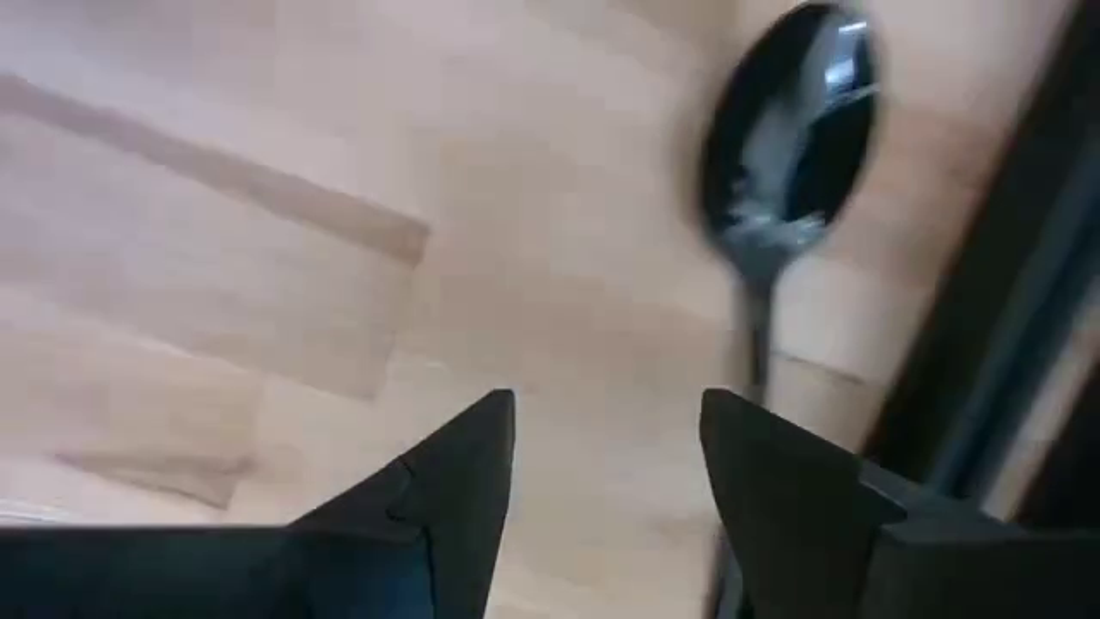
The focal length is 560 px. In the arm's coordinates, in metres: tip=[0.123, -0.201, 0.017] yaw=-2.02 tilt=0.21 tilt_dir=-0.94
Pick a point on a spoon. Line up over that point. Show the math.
Spoon: at (782, 121)
Where the gripper would land: (584, 369)
Gap right in the picture ≈ 0.040 m
Gap up in the picture ≈ 0.057 m
Picture right, in the arm's axes = (cos(yaw), sin(yaw)) = (cos(-2.02), sin(-2.02)) = (-0.434, -0.901)
Picture up, in the arm's axes = (-sin(yaw), cos(yaw)) = (0.901, -0.434)
Move = gap right × picture right + gap up × picture up = 0.040 × (-0.434, -0.901) + 0.057 × (0.901, -0.434) = (0.034, -0.061) m
New position = tip + move = (0.123, -0.201) + (0.034, -0.061) = (0.157, -0.262) m
Length of the move = √(0.034² + (-0.061)²) = 0.070 m
Lined up before the move (within 0.02 m)? 0.070 ≥ 0.02, so no
